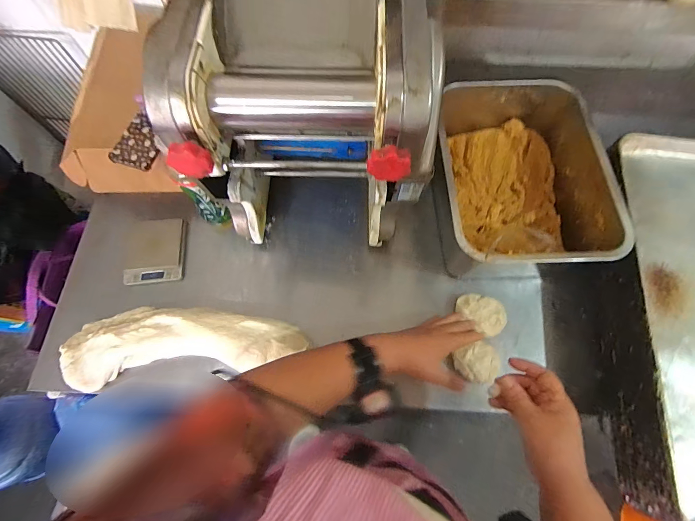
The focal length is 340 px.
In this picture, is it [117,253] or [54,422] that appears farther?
[54,422]

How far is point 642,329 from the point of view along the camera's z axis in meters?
0.490

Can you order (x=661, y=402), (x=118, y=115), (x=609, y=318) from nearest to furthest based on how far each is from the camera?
(x=661, y=402) < (x=609, y=318) < (x=118, y=115)

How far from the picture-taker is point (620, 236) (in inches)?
19.84

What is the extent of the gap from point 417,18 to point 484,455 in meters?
1.299

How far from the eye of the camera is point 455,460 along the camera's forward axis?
3.990 ft

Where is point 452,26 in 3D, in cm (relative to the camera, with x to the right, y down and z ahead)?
(25.5, -56.8, 82.3)

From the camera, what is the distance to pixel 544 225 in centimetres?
60.5

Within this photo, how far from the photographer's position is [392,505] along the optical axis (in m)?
0.288

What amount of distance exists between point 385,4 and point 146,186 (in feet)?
1.638

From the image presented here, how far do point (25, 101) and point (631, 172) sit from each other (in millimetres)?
1582

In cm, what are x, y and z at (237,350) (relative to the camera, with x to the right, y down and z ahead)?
(-17.4, 14.3, 53.8)

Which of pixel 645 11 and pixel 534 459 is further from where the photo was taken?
pixel 645 11

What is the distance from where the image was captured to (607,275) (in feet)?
1.877

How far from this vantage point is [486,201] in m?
0.636

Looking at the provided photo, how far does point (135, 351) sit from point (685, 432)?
816mm

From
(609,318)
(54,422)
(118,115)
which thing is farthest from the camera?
(54,422)

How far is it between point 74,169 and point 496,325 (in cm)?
81.6

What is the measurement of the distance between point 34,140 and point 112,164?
2.433 feet

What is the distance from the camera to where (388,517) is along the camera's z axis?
10.86 inches

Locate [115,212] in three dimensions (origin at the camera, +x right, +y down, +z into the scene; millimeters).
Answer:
(-444, -92, 650)

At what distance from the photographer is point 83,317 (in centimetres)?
60.5

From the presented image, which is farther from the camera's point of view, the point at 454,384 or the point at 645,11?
the point at 645,11
